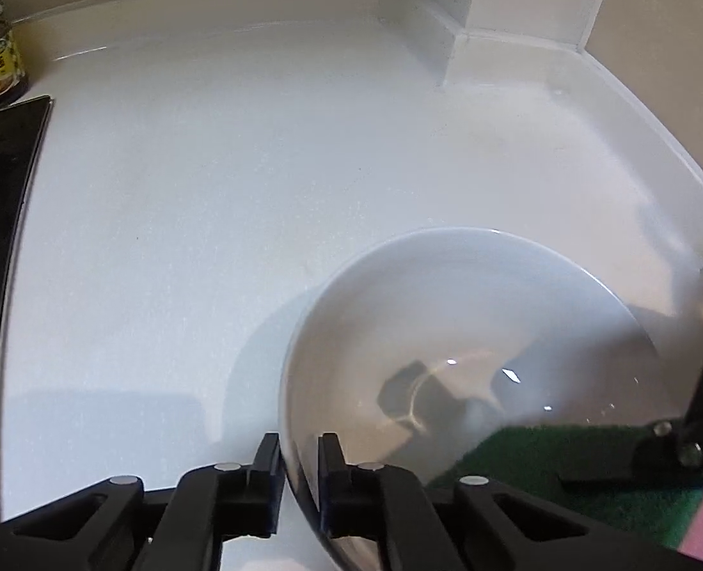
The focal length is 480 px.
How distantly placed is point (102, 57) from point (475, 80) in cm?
36.5

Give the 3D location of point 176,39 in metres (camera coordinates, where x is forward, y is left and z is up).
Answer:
(0.423, 0.170, 0.255)

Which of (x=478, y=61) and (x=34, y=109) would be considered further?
(x=478, y=61)

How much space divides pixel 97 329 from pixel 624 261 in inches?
13.74

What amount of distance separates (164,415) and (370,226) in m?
0.16

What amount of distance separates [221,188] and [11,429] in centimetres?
19.4

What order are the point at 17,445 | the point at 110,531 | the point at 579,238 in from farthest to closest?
the point at 579,238 > the point at 17,445 > the point at 110,531

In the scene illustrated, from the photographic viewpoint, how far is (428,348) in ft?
0.67

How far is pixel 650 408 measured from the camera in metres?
0.16

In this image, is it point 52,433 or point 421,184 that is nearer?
point 52,433

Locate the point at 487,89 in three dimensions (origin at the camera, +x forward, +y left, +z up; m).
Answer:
(0.426, -0.133, 0.190)

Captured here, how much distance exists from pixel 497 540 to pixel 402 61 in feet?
1.48

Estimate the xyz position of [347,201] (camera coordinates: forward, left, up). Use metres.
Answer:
(0.308, 0.002, 0.054)

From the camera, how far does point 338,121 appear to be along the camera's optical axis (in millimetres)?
360

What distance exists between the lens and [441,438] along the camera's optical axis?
7.88 inches

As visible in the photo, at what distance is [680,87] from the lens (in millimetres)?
315

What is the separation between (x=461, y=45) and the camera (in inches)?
15.24

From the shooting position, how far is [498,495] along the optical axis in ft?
0.28

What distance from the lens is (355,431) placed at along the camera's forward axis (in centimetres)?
18.9

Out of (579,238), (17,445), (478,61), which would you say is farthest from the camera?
(478,61)

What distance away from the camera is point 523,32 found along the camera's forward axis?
1.291 ft

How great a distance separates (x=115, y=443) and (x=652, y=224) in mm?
416

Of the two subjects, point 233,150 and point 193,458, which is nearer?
point 193,458
